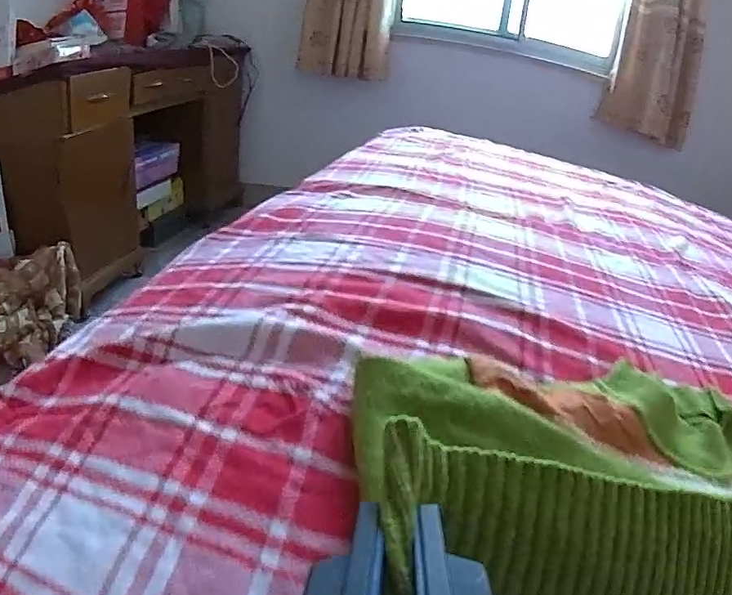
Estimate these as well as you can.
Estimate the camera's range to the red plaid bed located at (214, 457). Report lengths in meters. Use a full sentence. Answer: In camera coordinates, the red plaid bed located at (214, 457) has a depth of 0.22 m.
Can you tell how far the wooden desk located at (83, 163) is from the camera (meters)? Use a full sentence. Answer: From the viewpoint of this photo, the wooden desk located at (83, 163) is 1.28 m away.
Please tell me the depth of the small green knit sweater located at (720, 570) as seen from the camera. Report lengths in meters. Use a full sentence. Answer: The depth of the small green knit sweater located at (720, 570) is 0.13 m.
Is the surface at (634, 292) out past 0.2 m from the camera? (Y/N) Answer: Y
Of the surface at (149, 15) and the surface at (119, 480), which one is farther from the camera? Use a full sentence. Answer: Of the pair the surface at (119, 480) and the surface at (149, 15), the one farther out is the surface at (149, 15).
